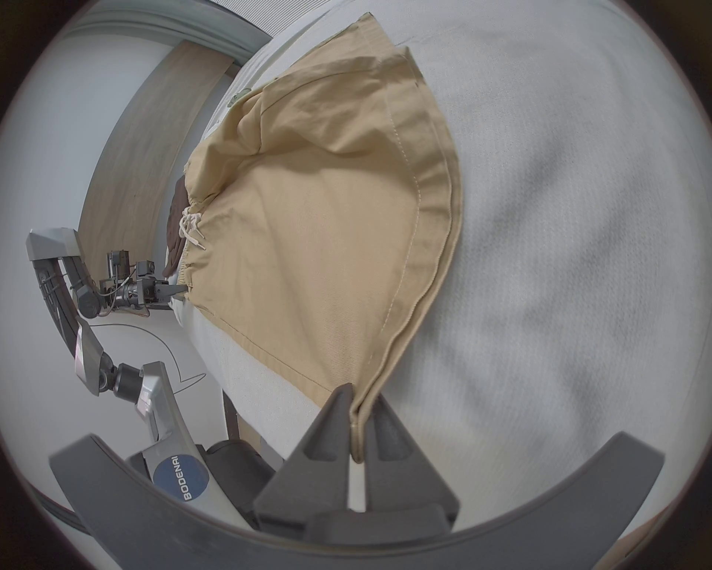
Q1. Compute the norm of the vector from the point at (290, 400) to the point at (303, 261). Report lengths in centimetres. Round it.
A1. ~12cm

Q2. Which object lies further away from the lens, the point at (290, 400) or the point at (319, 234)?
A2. Farther: the point at (290, 400)

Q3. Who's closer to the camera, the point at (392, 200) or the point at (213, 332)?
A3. The point at (392, 200).

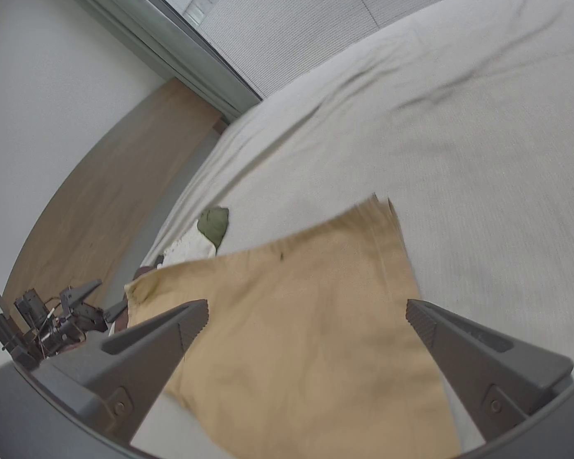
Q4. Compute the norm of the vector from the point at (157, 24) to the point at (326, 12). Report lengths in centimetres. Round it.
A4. ~86cm

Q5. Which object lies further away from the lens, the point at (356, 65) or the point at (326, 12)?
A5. Farther: the point at (326, 12)

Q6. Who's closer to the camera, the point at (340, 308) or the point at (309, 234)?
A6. The point at (340, 308).

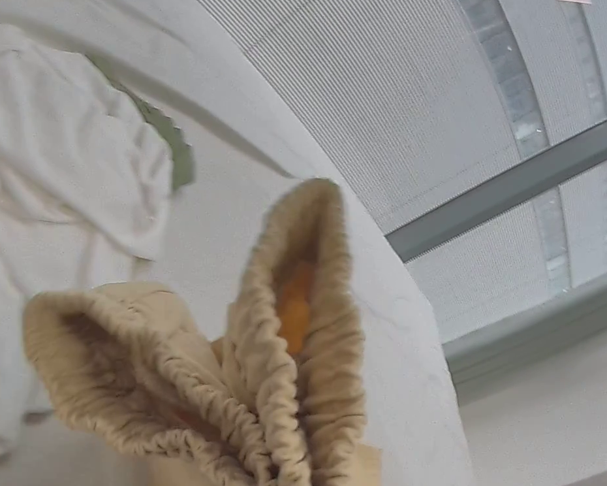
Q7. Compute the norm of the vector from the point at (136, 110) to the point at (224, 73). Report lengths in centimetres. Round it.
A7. ~44cm

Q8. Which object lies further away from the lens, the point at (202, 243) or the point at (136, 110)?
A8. Farther: the point at (202, 243)

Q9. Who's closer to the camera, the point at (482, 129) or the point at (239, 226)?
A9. The point at (239, 226).

